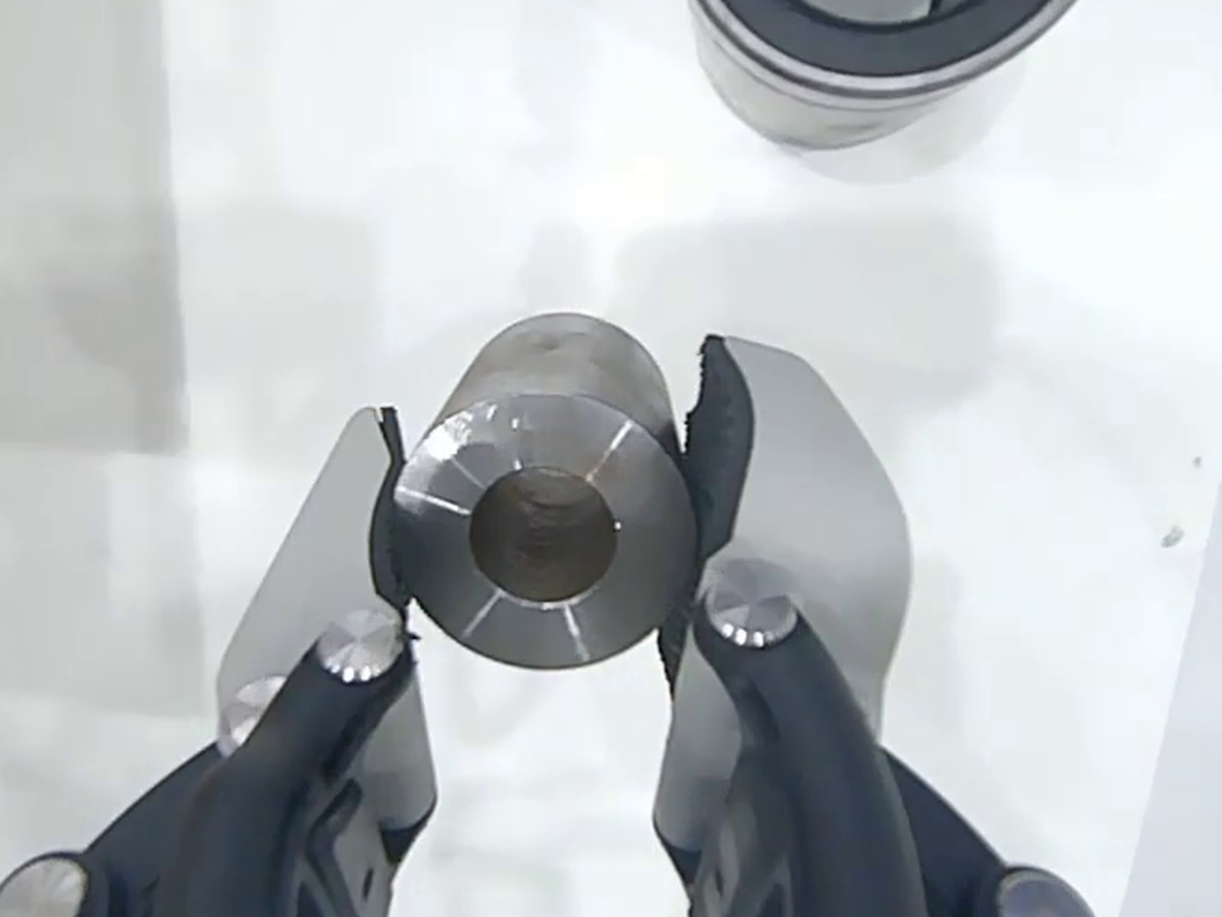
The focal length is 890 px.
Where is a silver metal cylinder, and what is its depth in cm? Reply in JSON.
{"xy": [543, 525], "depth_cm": 10.6}
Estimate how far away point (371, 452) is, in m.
0.110
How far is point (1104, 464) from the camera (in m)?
0.166
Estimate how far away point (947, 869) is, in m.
0.075
